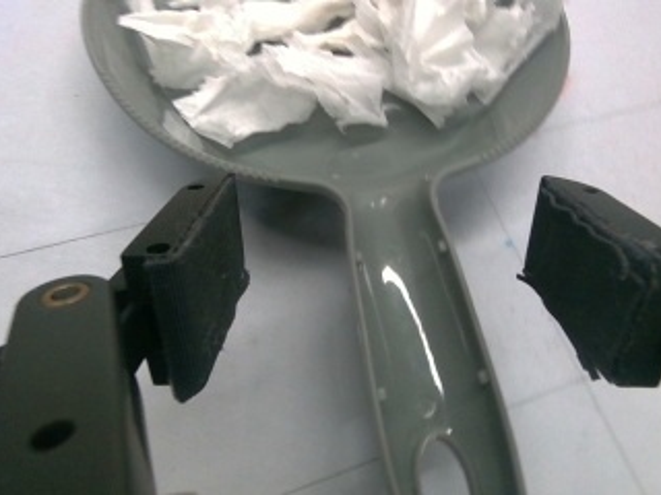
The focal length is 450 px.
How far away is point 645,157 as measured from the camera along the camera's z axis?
0.563 feet

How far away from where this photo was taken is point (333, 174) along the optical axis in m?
0.156

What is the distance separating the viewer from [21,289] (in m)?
0.144

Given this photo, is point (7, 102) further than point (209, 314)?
Yes

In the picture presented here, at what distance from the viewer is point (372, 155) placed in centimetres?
16.1

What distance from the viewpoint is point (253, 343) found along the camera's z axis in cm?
13.8

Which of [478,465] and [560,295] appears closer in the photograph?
[560,295]

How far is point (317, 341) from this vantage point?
0.138 m

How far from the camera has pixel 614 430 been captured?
0.417 feet

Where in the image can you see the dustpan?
(418, 310)

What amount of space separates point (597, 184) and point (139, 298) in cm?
16.4

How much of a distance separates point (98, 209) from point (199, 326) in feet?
0.317

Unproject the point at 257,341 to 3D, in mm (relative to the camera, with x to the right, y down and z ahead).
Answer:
(-22, 29, 138)

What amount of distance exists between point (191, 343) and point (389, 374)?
6.2 centimetres

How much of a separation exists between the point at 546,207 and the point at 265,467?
0.098 m

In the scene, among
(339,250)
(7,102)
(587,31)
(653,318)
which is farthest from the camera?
(587,31)

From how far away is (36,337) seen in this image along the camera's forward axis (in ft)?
0.210

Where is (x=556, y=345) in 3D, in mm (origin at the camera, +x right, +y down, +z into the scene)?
(72, 31, 138)
